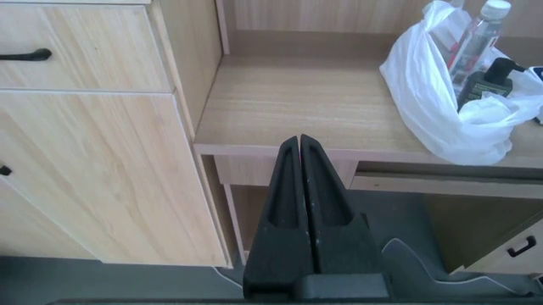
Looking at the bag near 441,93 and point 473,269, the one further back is point 473,269.
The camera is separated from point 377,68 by 26.4 in.
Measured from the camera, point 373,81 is 25.1 in away.
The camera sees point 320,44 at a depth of 28.9 in.
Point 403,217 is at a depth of 44.9 in.
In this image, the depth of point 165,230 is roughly 29.3 in.
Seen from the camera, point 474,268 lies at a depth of 36.5 in.
